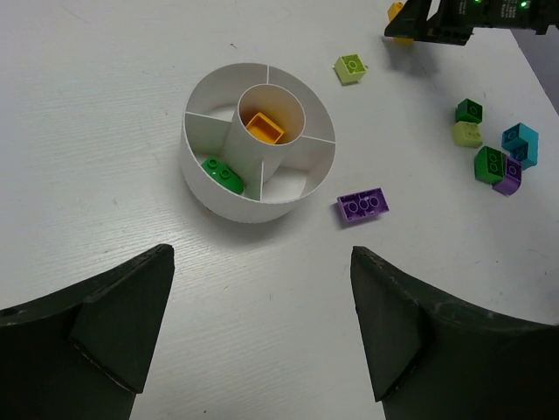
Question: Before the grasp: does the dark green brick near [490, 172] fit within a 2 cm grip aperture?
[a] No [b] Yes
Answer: [a]

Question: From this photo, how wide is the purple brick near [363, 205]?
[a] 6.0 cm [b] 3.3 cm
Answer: [b]

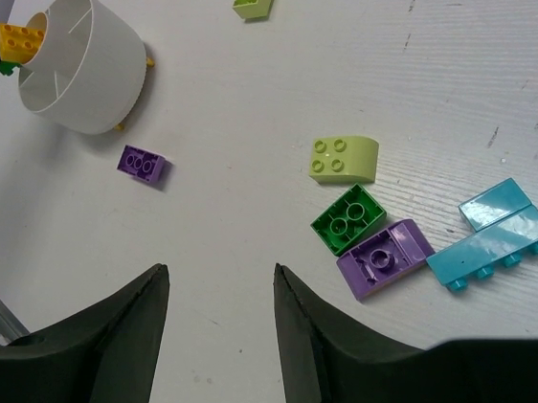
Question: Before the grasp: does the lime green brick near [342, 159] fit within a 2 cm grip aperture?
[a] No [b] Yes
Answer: [a]

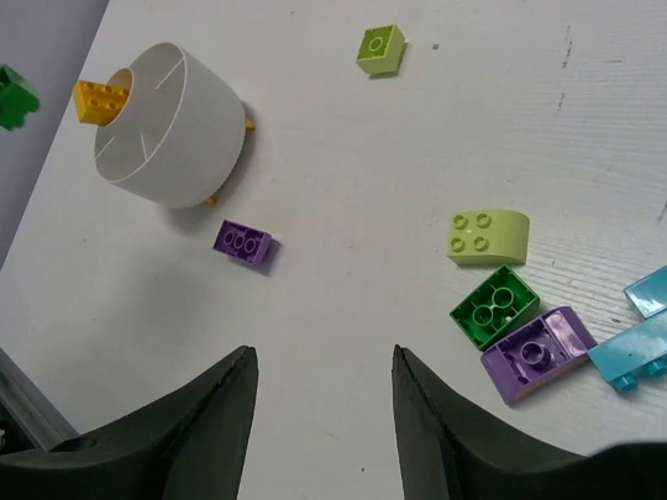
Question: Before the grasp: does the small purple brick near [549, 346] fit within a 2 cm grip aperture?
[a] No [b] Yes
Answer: [a]

